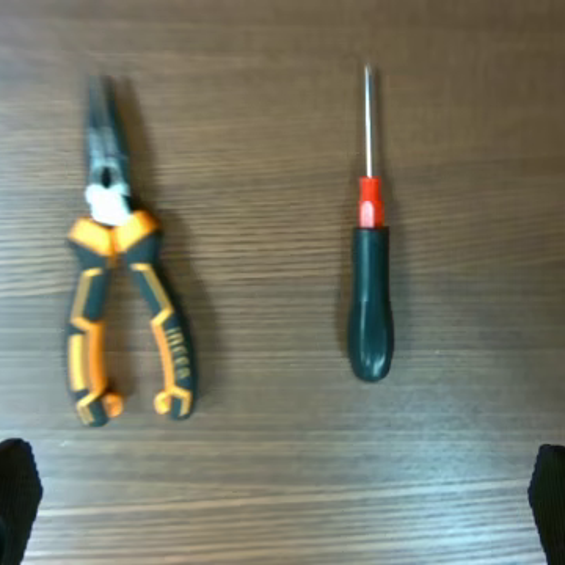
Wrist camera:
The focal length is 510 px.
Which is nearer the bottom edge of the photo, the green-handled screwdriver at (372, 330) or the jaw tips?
the jaw tips
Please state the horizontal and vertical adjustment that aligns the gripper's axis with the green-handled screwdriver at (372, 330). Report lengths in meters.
0.04 m right; 0.05 m down
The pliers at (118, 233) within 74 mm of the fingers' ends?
nope
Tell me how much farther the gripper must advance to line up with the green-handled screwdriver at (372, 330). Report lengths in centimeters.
14 cm
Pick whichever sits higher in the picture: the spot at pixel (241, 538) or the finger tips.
the finger tips
